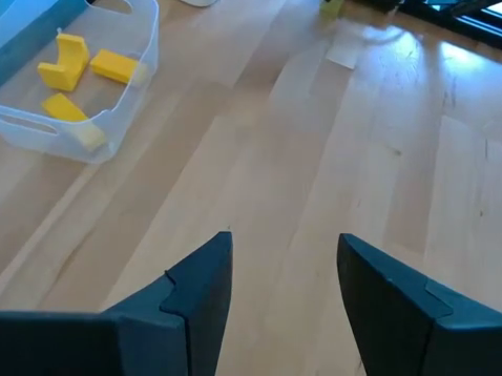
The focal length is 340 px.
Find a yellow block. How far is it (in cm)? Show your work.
Pixel: (61, 72)
Edge pixels: (51, 86), (77, 35)
Size in pixels = √((77 - 51)² + (86 - 35)²) = 57 px
Real size ≈ 6.8 cm
Distance from the camera = focal length × real size / size in pixels = 340 × 6.8 / 57 = 40.6 cm
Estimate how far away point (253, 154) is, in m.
0.401
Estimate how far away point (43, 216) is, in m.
0.329
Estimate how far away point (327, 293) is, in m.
0.337
